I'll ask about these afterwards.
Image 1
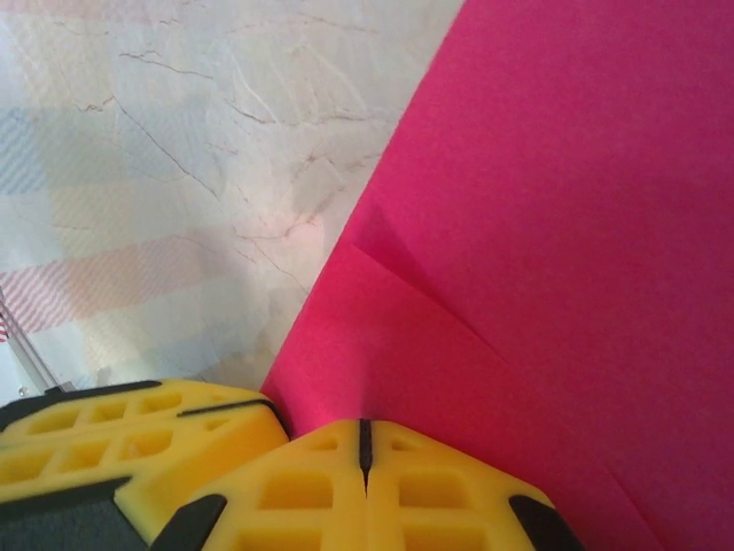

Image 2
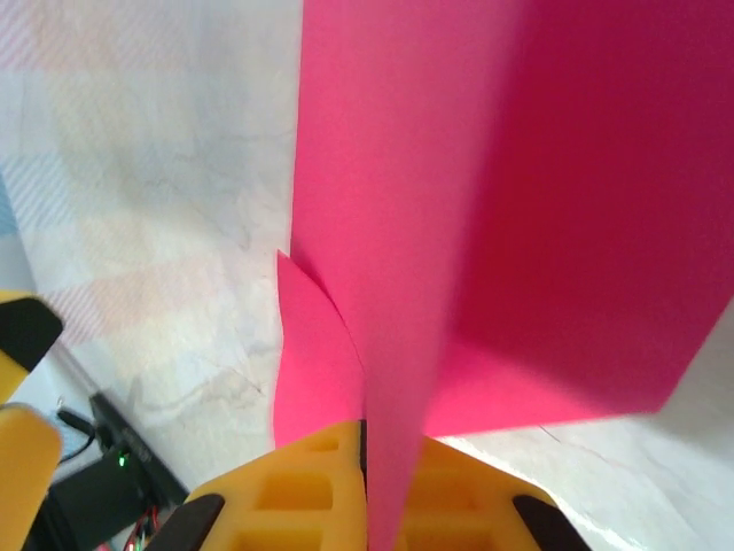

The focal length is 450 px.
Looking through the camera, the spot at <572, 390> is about ten centimetres away.
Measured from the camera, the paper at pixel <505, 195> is nine centimetres away.
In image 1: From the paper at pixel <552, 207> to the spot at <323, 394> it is six centimetres.
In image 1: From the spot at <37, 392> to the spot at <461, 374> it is fifty-three centimetres.
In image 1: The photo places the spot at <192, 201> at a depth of twelve centimetres.
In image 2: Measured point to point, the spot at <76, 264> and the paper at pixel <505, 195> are thirty-seven centimetres apart.
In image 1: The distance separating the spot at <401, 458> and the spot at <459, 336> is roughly two centimetres.
